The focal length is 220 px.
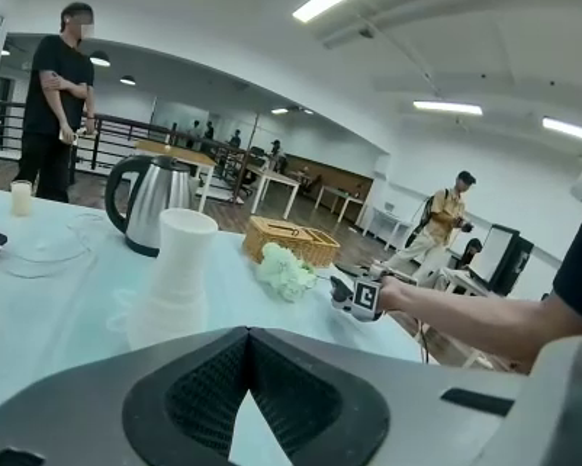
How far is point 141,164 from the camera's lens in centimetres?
38.4

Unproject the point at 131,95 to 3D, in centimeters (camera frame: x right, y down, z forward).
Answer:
(-308.6, -282.8, 316.0)

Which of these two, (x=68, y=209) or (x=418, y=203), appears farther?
(x=418, y=203)

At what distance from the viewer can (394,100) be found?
4649 mm

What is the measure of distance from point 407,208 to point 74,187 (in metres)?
6.22

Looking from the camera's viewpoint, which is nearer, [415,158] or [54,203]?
[54,203]

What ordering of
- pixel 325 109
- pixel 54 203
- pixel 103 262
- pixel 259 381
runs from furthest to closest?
pixel 325 109
pixel 54 203
pixel 103 262
pixel 259 381

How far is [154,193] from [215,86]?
15.670 ft

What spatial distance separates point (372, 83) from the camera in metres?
4.18

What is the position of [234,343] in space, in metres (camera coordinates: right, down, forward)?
(-0.024, 0.051, 0.091)

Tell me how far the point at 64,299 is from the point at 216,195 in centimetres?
347.2

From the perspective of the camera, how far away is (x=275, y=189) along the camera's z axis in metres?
5.64

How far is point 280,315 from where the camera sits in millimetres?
435

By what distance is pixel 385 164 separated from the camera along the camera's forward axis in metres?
5.39

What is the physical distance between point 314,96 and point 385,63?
4.813 feet

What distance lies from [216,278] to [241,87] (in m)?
5.01

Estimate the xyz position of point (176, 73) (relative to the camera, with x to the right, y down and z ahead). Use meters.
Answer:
(-2.157, -3.249, 3.348)

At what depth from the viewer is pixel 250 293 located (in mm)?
460

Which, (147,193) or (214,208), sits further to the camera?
(214,208)

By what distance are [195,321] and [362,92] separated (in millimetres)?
5313

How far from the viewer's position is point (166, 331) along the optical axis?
0.635ft

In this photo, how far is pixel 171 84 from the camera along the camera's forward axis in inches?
135.03

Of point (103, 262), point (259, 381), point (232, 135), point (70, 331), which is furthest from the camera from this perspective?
point (232, 135)
